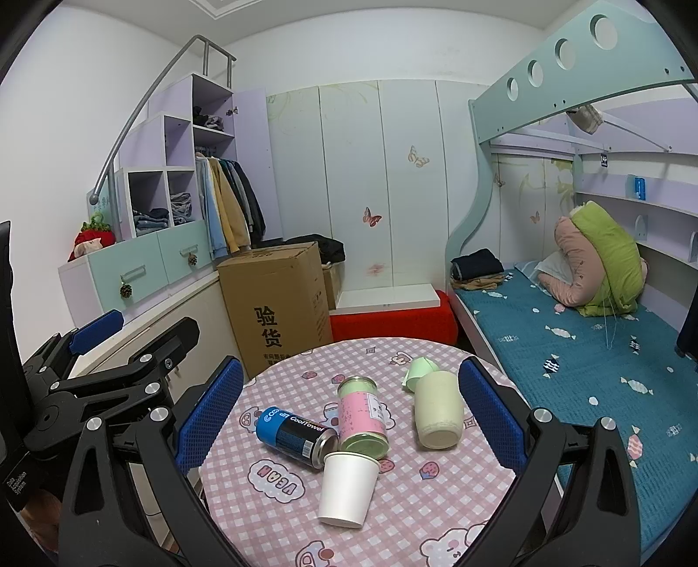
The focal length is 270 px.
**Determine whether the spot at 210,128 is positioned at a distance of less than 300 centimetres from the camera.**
Yes

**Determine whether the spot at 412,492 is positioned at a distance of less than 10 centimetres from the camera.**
No

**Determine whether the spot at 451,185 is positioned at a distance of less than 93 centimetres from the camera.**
No

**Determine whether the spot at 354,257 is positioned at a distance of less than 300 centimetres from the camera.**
Yes

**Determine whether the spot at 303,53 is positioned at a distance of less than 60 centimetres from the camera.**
No

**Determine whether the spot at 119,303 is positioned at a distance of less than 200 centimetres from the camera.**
Yes

